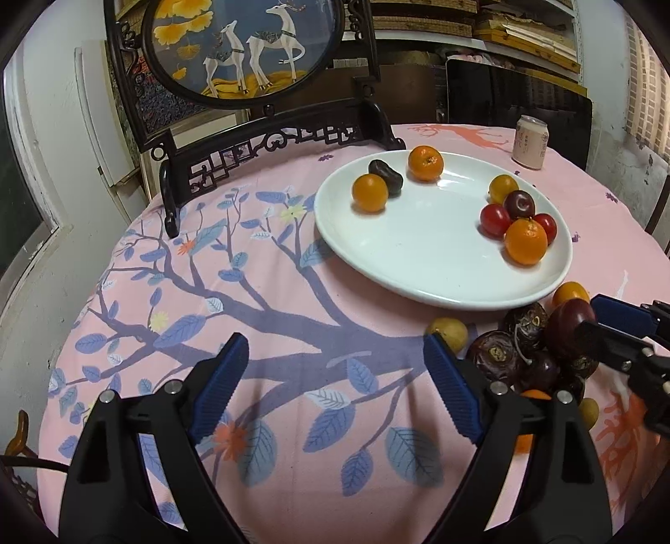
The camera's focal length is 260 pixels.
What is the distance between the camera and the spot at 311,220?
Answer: Around 26.6 cm.
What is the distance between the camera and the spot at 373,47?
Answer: Around 31.4 cm.
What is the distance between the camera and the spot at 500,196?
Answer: Around 23.2 cm.
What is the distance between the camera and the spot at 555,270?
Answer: Around 15.2 cm.
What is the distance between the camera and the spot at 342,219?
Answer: Around 24.2 cm.
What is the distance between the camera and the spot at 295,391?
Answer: Around 14.5 cm.
